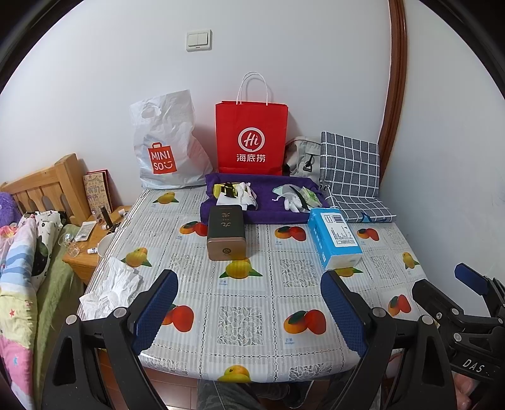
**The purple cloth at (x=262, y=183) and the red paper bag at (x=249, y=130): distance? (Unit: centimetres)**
18.5 centimetres

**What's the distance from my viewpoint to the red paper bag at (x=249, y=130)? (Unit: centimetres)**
57.1 centimetres

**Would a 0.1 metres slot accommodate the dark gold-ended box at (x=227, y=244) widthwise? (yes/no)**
yes

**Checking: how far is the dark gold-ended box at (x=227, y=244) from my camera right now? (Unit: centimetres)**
38.9 centimetres

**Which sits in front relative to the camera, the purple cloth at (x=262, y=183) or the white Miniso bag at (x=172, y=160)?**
the white Miniso bag

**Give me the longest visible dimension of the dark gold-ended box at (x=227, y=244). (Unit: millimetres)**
130 millimetres

